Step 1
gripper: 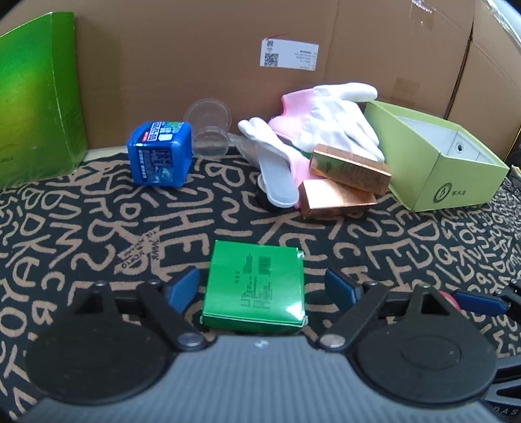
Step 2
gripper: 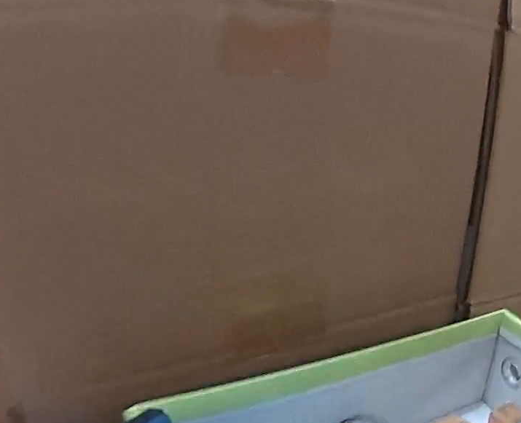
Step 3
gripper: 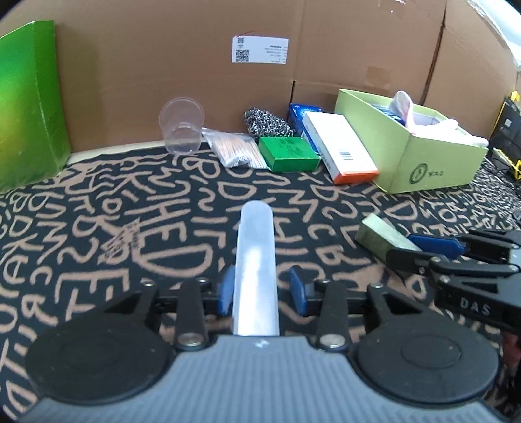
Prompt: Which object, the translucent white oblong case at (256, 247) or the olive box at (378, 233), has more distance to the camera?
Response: The olive box is further.

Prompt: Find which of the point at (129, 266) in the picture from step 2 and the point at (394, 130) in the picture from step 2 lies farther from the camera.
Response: The point at (394, 130) in the picture from step 2, by depth.

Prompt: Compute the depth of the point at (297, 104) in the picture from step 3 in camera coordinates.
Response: Roughly 357 mm from the viewpoint.

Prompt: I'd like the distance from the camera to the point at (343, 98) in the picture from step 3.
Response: I'd estimate 333 mm.

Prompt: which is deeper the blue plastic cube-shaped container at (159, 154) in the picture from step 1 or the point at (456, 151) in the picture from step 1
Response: I'd go with the point at (456, 151) in the picture from step 1.

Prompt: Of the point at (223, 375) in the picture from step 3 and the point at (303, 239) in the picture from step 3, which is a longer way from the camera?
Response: I think the point at (303, 239) in the picture from step 3.

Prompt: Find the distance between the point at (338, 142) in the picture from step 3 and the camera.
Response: It's roughly 300 mm from the lens.

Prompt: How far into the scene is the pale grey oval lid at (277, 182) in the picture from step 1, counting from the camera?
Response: 224 mm, roughly.

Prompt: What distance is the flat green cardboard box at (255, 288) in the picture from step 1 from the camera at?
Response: Maybe 138 mm.

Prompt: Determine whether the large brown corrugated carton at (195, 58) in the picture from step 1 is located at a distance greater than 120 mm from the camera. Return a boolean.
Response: true

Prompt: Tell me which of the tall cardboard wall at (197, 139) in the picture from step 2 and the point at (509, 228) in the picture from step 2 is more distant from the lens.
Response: Looks like the point at (509, 228) in the picture from step 2.

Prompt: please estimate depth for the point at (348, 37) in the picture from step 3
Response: The camera is 297 mm from the point at (348, 37) in the picture from step 3.

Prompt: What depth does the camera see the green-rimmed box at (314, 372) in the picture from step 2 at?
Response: Roughly 314 mm from the viewpoint.

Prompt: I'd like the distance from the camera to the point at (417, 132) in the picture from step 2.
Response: 340 mm, roughly.

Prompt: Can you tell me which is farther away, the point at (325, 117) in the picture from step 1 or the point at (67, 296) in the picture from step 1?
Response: the point at (325, 117) in the picture from step 1

